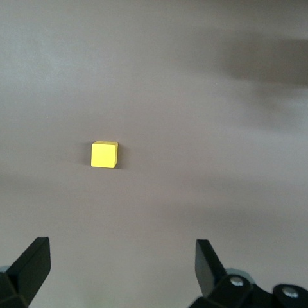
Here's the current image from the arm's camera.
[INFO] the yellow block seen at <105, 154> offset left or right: Left 6.0 cm.
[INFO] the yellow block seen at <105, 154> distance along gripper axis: 35.5 cm.
